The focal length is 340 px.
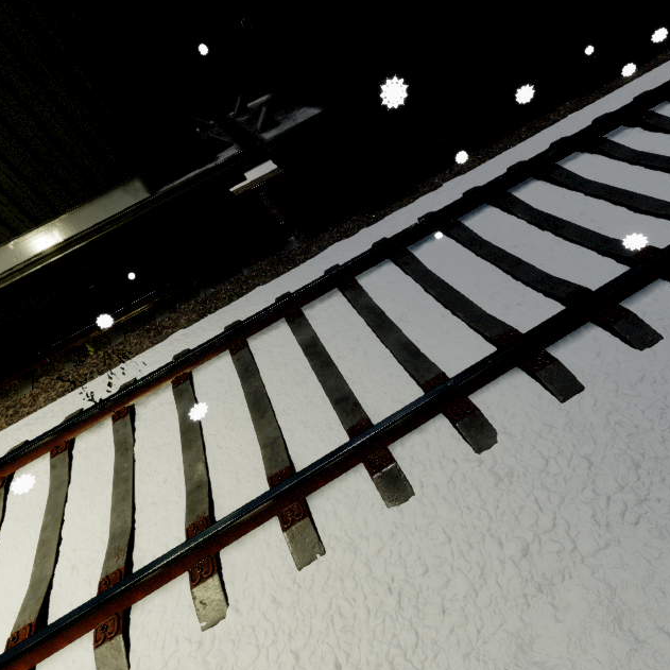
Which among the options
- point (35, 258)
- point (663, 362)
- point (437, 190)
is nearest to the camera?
point (663, 362)

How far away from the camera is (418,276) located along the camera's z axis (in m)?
3.96

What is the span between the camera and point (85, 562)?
9.70 feet

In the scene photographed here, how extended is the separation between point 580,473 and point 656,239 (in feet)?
8.41

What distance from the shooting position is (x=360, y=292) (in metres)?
4.04

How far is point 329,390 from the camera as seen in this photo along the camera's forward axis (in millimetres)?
3306

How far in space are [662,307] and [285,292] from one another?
3914 millimetres

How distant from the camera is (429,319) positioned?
356cm

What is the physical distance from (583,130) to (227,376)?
18.1 ft

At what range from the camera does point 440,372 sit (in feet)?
9.76

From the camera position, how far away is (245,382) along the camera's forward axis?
3729mm

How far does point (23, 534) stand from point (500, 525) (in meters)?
4.38

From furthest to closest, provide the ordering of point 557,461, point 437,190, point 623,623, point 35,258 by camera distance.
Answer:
point 437,190, point 35,258, point 557,461, point 623,623

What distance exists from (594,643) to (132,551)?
130 inches

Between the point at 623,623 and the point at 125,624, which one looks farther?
the point at 125,624

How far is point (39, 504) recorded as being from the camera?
3.55m

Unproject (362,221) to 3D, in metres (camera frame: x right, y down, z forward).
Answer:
(0.44, -1.82, 5.44)

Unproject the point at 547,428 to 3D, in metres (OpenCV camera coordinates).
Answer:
(1.57, 0.69, 2.50)

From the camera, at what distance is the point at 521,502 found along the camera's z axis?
228 cm

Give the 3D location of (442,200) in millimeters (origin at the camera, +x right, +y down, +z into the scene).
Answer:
(1591, -2000, 5028)

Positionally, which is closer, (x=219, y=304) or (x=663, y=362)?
(x=663, y=362)

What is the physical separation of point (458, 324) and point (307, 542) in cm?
233

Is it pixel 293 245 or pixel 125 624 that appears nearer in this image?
pixel 125 624
